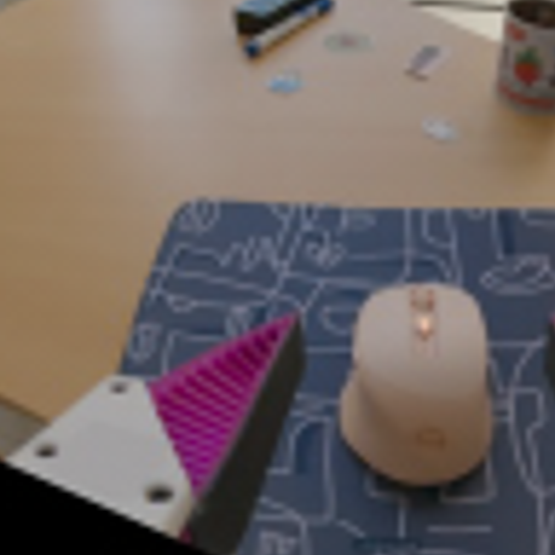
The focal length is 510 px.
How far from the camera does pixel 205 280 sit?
0.316 meters

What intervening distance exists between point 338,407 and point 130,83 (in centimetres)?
39.0

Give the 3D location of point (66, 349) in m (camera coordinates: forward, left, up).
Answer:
(0.298, 0.136, -0.053)

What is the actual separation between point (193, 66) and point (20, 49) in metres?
0.319

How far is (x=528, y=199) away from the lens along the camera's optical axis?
31.7cm

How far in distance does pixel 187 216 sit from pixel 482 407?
23.0 centimetres

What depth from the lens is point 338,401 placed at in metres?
0.256

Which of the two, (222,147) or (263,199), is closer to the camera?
(263,199)

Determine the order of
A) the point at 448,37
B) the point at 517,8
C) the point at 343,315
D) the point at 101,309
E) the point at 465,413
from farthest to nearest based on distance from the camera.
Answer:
1. the point at 448,37
2. the point at 517,8
3. the point at 101,309
4. the point at 343,315
5. the point at 465,413

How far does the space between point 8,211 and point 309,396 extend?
29.5 cm

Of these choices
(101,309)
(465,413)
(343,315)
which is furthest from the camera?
(101,309)

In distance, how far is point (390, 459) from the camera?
21.5 cm

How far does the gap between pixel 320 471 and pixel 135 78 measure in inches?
16.65

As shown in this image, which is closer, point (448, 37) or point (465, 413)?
point (465, 413)

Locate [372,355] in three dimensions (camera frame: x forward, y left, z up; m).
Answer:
(0.226, -0.041, -0.036)

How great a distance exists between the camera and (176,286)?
1.037ft

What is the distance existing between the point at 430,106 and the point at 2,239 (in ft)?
1.249

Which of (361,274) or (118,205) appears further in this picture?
(118,205)

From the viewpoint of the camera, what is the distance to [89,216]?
1.208ft

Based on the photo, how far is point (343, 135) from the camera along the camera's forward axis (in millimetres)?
386

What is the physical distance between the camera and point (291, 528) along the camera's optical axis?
0.220 meters

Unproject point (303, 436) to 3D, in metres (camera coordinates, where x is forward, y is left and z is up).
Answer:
(0.248, -0.009, -0.081)

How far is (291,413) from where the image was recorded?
257 mm
